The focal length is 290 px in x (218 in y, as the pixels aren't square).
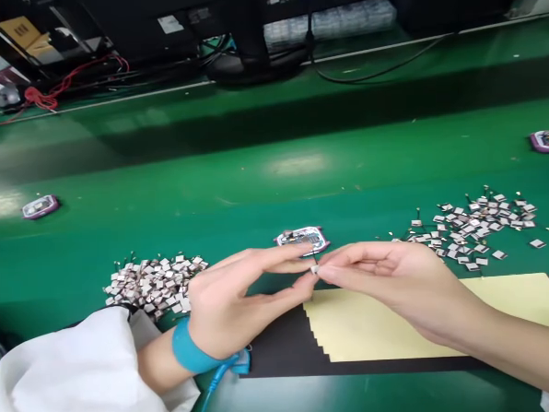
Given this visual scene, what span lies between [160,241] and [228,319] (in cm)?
19.7

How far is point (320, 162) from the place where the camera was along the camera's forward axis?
0.38 meters

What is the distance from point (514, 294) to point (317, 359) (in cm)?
18.0

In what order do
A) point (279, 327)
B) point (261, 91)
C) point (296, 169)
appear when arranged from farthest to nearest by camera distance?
point (261, 91)
point (296, 169)
point (279, 327)

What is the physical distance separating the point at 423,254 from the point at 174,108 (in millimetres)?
675

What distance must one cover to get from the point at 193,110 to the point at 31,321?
593mm

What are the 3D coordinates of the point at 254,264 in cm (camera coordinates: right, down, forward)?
(-1.2, 4.6, 16.4)

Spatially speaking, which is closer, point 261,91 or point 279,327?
point 279,327

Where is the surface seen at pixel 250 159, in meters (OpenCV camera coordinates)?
(-0.034, -0.088, 0.426)

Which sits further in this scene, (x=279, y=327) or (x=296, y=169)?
(x=296, y=169)

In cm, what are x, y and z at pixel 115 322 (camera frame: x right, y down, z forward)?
(-12.4, 12.1, 21.4)

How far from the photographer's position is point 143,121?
72.6cm

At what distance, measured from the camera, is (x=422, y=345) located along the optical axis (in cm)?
21.7

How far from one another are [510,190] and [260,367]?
324 millimetres

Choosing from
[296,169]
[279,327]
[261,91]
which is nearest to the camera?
[279,327]

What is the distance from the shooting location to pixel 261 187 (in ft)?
1.21

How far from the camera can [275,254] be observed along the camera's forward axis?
171 millimetres

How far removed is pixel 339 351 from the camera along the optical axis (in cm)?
21.8

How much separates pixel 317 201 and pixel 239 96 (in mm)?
425

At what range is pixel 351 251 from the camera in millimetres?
203

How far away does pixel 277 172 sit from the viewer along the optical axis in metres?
0.39

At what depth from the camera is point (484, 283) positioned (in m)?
0.24
